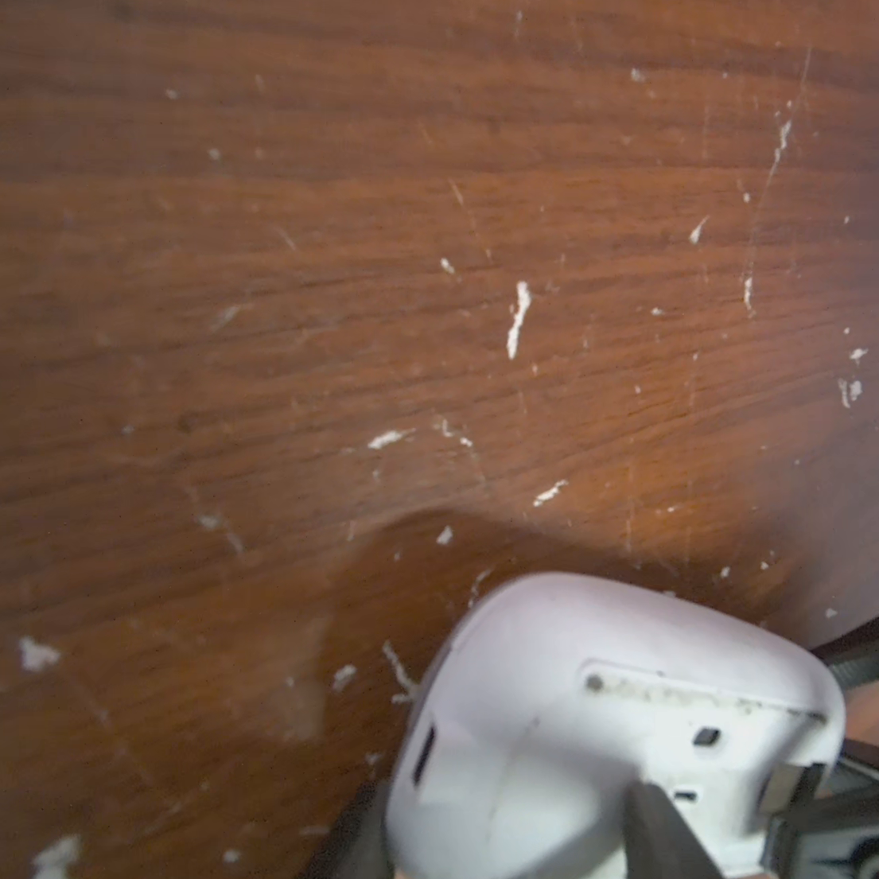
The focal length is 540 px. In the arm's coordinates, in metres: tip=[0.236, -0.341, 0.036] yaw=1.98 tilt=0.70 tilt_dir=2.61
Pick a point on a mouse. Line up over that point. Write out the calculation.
Mouse: pixel (566, 717)
Spot straight below the gripper: (503, 780)
Offset right in the image ≈ 0.005 m
Offset up in the image ≈ 0.014 m
Image right, in the arm's axes = (cos(yaw), sin(yaw)) = (cos(1.98), sin(1.98)) = (-0.398, 0.917)
Image up, in the arm's axes = (-sin(yaw), cos(yaw)) = (-0.917, -0.398)
Move = offset right × image right + offset up × image up = 0.005 × (-0.398, 0.917) + 0.014 × (-0.917, -0.398) = (-0.015, -0.001) m
New position = tip + move = (0.236, -0.341) + (-0.015, -0.001) = (0.221, -0.342) m
Distance to move = √((-0.015)² + (-0.001)²) = 0.015 m
Lined up already (within 0.02 m)? 0.015 < 0.02, so yes
